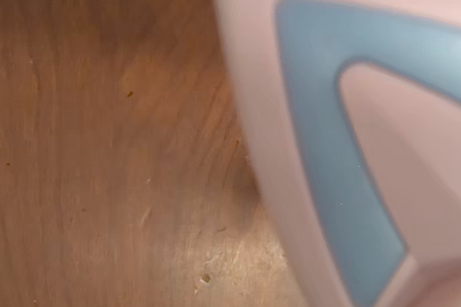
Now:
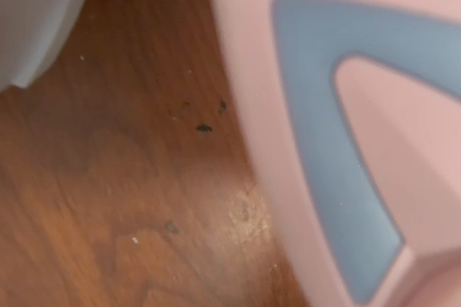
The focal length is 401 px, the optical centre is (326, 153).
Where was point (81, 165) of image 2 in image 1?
hidden
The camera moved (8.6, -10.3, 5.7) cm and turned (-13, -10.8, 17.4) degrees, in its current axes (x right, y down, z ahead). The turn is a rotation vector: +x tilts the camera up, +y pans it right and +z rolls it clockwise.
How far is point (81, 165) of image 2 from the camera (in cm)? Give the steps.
In image 1: hidden, so can't triangulate
Depth ≈ 11.8 cm
